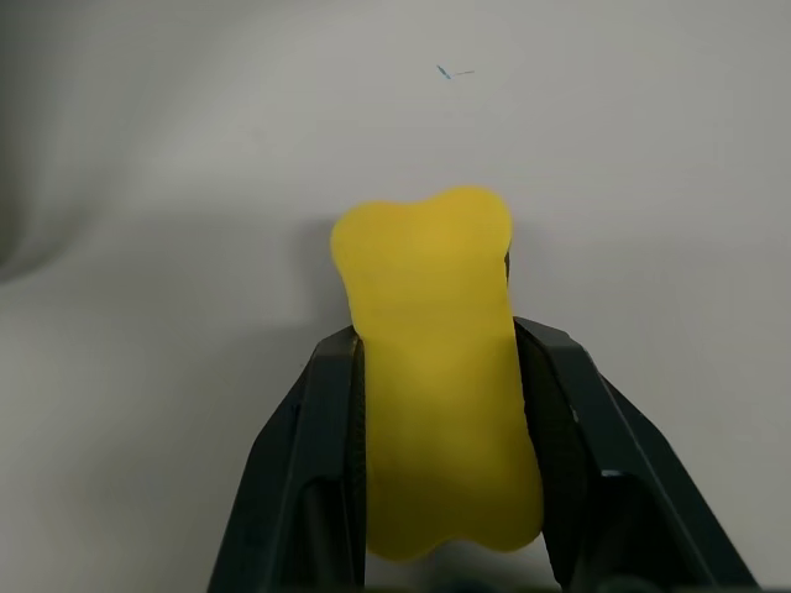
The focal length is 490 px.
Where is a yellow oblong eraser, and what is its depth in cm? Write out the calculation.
Pixel: (451, 468)
Edges: (417, 203), (455, 538)
Size in pixels = √((455 - 417)² + (538 - 203)²) = 337 px
True size ≈ 6.0 cm
Depth = focal length · true size / size in pixels = 490 · 6.0 / 337 = 8.7 cm
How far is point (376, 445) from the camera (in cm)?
8.1
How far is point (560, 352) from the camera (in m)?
0.076
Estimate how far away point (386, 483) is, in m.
0.080
